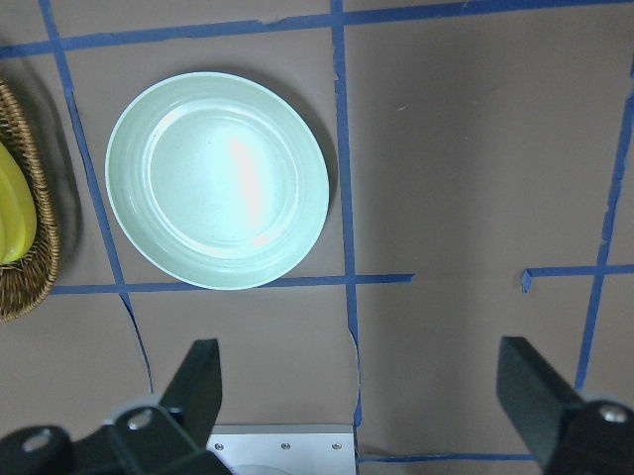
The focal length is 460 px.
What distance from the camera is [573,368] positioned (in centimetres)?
48.7

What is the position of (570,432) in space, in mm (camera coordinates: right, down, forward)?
(53, 42, 99)

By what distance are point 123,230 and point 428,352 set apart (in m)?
0.33

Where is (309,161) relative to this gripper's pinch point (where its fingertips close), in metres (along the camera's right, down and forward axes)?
(-0.024, -0.103, 0.240)

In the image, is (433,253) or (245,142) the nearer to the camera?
(245,142)

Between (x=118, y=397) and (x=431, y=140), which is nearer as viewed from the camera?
(x=431, y=140)

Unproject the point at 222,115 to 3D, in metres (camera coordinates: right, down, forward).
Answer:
(-0.087, -0.103, 0.393)

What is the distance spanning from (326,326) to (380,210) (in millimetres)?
139

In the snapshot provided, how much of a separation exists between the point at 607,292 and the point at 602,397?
13.2 centimetres

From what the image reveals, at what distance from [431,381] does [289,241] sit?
226 millimetres

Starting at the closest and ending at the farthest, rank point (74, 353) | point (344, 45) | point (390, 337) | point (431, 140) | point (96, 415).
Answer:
point (344, 45)
point (431, 140)
point (390, 337)
point (74, 353)
point (96, 415)

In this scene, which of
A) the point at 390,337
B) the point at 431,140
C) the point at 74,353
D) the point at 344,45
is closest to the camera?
the point at 344,45

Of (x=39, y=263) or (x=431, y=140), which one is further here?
(x=39, y=263)

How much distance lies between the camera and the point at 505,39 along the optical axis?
14.43 inches

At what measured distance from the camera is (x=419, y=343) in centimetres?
48.5

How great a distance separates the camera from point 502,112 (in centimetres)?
38.9

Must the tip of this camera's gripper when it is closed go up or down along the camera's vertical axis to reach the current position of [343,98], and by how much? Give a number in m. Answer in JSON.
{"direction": "up", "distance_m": 0.155}

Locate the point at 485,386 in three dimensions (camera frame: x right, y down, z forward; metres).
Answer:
(0.175, 0.163, 0.503)

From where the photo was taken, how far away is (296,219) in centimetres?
42.3

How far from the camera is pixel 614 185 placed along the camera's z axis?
40.8 cm

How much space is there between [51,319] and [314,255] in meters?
0.30

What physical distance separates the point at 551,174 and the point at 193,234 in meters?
0.33

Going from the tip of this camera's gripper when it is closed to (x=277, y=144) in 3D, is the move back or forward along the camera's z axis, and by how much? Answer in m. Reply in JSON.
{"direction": "forward", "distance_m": 0.241}

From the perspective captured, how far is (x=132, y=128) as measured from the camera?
39.3 cm

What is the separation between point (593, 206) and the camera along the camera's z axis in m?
0.42

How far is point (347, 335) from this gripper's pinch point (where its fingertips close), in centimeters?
33.4

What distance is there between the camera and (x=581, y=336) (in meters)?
0.47
